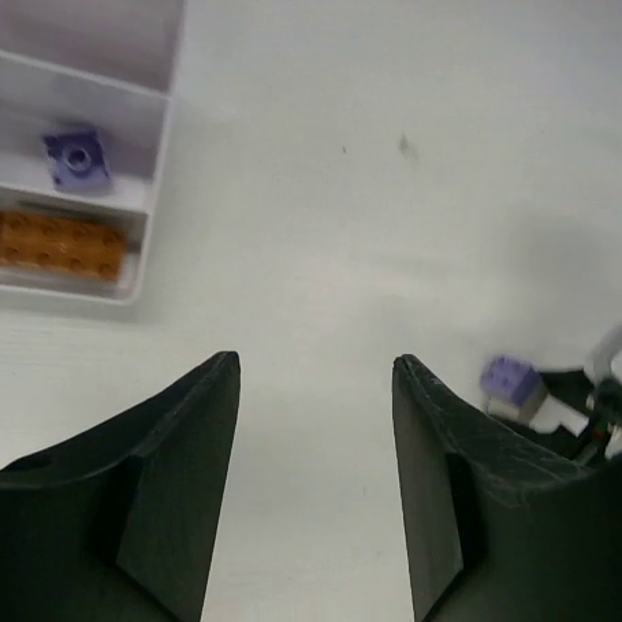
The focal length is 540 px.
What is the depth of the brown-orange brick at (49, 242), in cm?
30.3
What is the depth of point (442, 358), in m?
0.425
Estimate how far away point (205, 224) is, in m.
0.353
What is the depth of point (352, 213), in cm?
39.0
